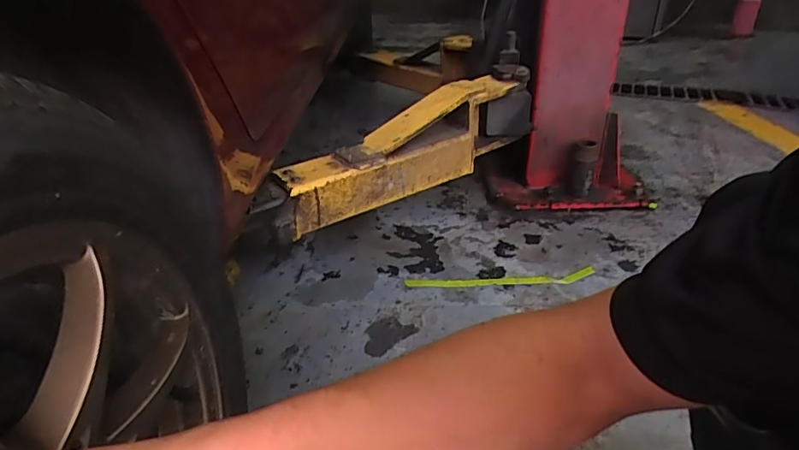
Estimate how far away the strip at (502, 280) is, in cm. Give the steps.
Edge pixels: (407, 286), (594, 273)
True span: about 38.1 cm
Apparent span = sqrt((594 - 407)^2 + (286 - 273)^2) = 187 px
Focal length: about 510 px
Distance from the camera = focal length * true span / apparent span = 510 * 38.1 / 187 = 103.9 cm
